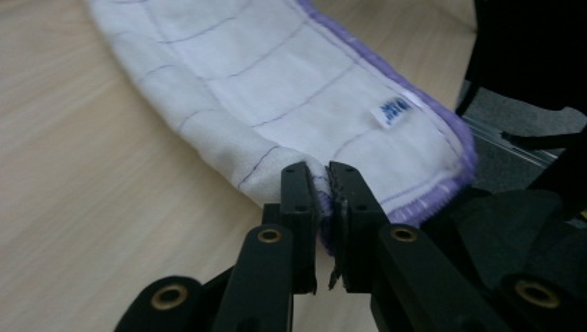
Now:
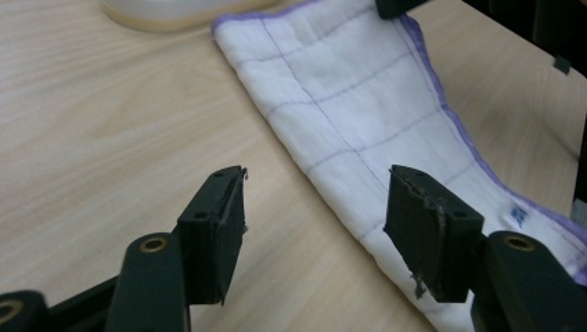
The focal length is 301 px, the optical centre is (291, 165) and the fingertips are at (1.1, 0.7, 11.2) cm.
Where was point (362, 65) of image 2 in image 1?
[221, 5]
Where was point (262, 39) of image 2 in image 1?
out of view
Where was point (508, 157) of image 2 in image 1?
[401, 44]
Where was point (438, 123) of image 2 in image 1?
[309, 35]
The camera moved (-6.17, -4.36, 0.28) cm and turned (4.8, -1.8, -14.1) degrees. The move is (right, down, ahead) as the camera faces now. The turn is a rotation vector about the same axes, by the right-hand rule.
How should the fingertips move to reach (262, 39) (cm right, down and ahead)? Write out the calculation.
Same point in image 1: out of view, so can't triangulate
Depth ≈ 21.5 cm
Right of the camera = (x - centre x) * depth / focal length = (262 - 291) * 21.5 / 301 = -2.1 cm
Down from the camera = (y - centre y) * depth / focal length = (39 - 165) * 21.5 / 301 = -9.0 cm
From the fingertips = (right, down, depth) - fingertips = (-2.1, -9.0, 21.5) - (1.1, 0.7, 11.2) = (-3.2, -9.7, 10.3) cm
Between the fingers? no
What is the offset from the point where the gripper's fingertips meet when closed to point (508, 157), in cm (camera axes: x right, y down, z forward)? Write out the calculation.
Same point in image 1: (401, 44)
Lens distortion: small
Corrected for the turn = (401, 44) rotated by (-4.8, 1.8, 14.1) degrees = (432, 102)
Shift in x = 432 - 508 = -76 px
Pixels from centre = 432 - 291 = 141 px
Depth = (focal length * move right - pixels from centre * move ahead) / shift = (301 * (-6.17) - 141 * 0.28) / (-76) = (-1857.17 - 39.48) / (-76) = -1896.65 / (-76) = 25.0 cm
Right of the camera ≈ 18.2 cm
Down from the camera ≈ -0.7 cm
From the fingertips = (right, down, depth) - fingertips = (18.2, -0.7, 25.0) - (1.1, 0.7, 11.2) = (17.1, -1.4, 13.8) cm
Between the fingers? no
